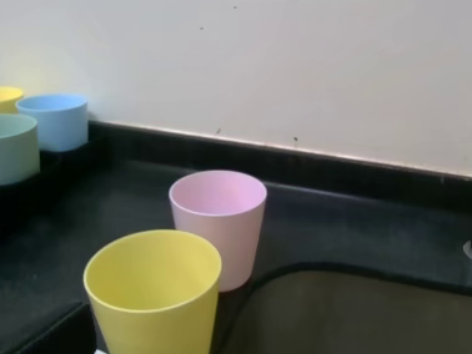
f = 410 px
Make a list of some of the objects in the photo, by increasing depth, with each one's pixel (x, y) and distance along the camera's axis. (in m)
pink cup: [225, 208], 0.357 m
light blue cup: [61, 119], 0.457 m

